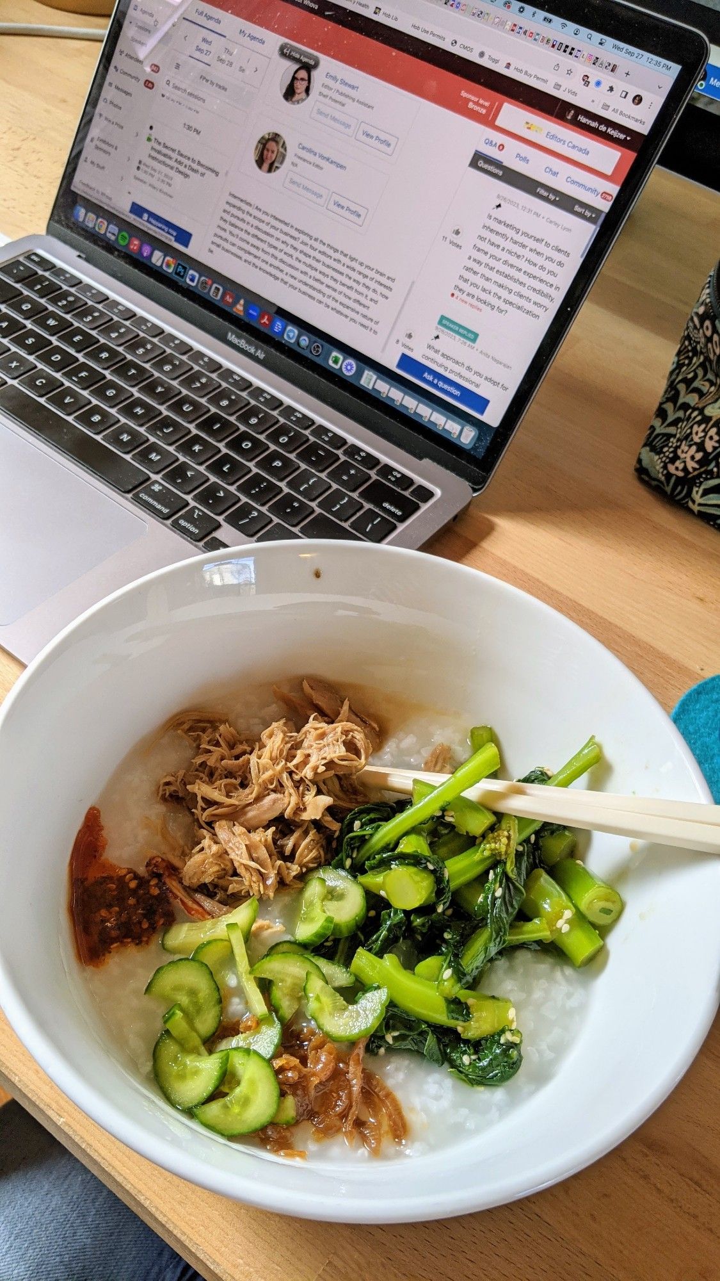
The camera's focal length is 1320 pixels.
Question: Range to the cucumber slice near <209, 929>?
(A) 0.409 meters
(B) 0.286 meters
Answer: A

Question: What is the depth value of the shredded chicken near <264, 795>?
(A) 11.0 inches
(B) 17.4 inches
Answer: B

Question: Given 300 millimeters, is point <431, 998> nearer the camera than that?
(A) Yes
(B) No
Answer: B

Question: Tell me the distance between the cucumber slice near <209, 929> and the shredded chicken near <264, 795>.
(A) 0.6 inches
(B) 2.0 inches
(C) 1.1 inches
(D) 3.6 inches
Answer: B

